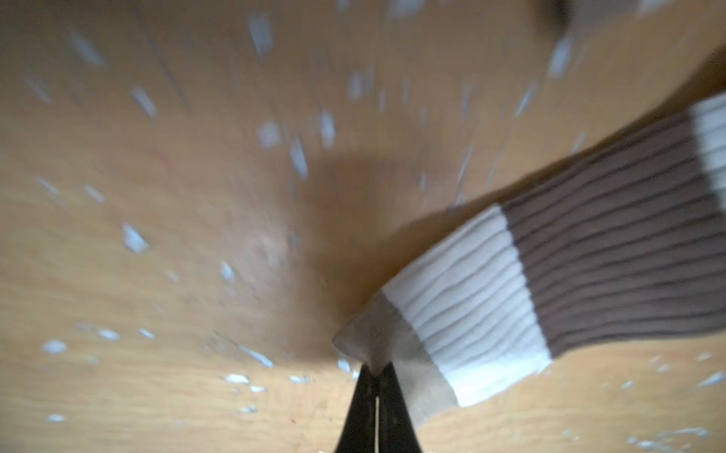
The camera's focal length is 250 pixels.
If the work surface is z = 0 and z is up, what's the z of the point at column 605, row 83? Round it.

0 cm

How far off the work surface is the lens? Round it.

8 cm

